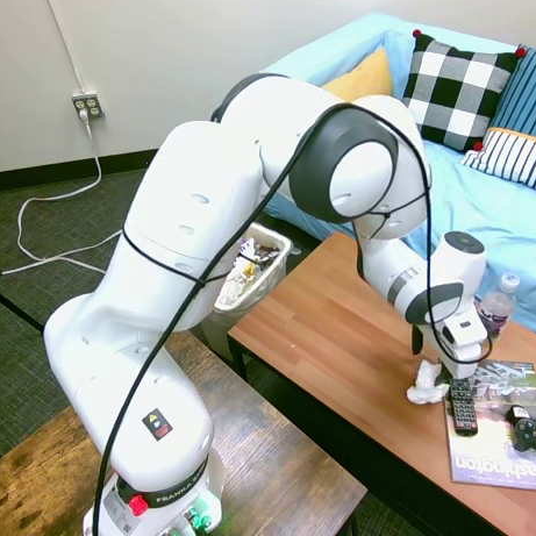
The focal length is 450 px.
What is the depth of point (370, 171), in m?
0.384
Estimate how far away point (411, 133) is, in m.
0.480
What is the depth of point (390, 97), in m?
0.492
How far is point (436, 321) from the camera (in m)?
0.732
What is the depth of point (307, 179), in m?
0.379
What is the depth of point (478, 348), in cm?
79.2
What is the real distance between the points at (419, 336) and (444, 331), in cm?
15.6
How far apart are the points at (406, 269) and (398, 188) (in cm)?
25.5
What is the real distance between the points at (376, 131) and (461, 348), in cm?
53.0
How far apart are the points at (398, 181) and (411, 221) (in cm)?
7.1
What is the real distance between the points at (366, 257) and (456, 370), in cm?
26.5
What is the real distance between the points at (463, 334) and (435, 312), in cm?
10.2
